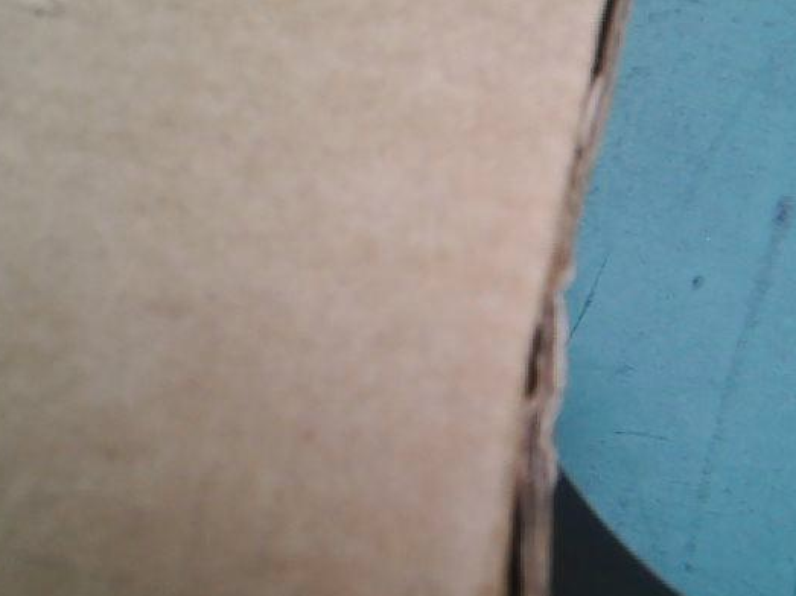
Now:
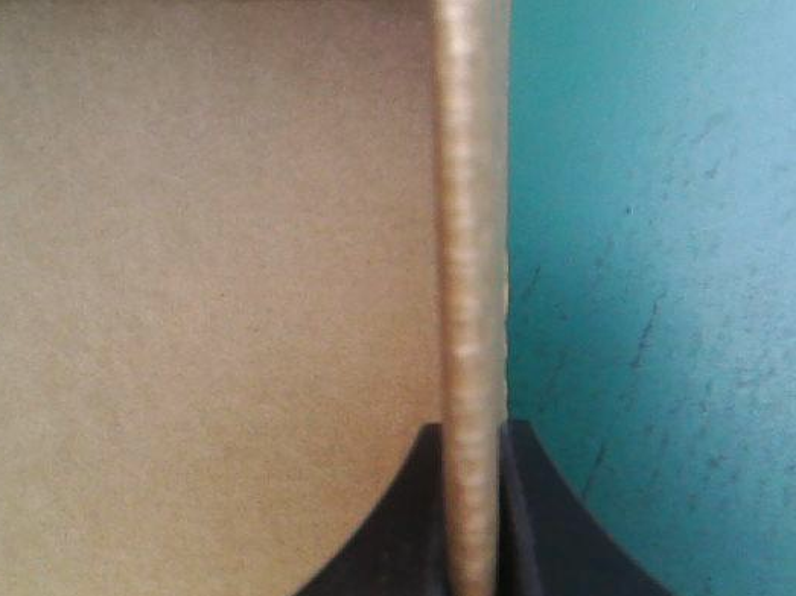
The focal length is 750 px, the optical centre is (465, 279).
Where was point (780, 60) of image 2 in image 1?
out of view
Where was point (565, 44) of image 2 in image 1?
out of view
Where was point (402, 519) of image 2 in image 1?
on the gripper
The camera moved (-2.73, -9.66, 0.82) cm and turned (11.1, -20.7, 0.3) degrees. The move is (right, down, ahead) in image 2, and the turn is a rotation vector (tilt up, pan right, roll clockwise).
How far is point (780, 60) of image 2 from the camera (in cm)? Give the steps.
In image 1: out of view, so can't triangulate
Depth by eye ≈ 28.3 cm
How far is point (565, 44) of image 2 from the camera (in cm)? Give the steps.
In image 1: out of view, so can't triangulate
Depth by eye ≈ 31.4 cm
